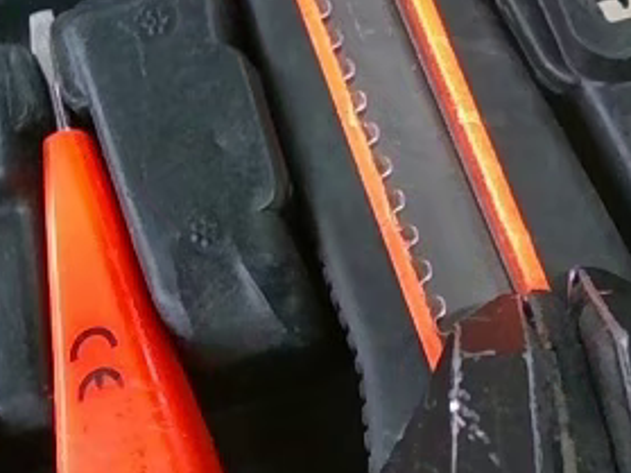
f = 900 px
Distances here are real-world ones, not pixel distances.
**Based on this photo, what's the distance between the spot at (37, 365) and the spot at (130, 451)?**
They're about 1.7 centimetres apart.

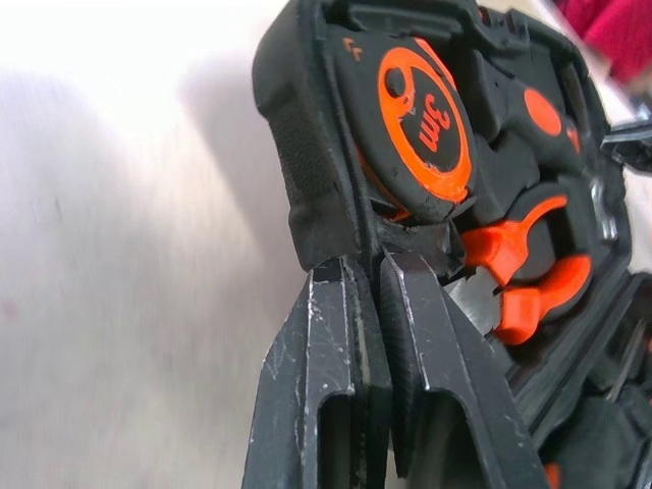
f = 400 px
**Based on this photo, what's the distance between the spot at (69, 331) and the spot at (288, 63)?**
They're about 8.6 centimetres apart.

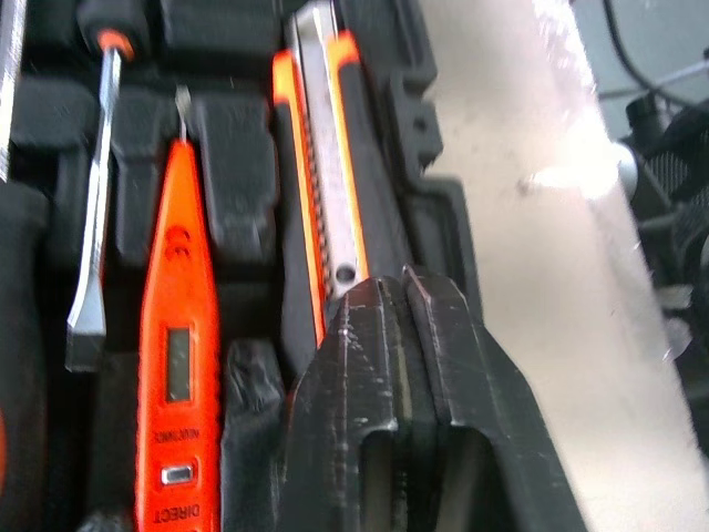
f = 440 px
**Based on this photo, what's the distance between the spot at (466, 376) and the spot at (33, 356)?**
They're about 9.2 centimetres apart.

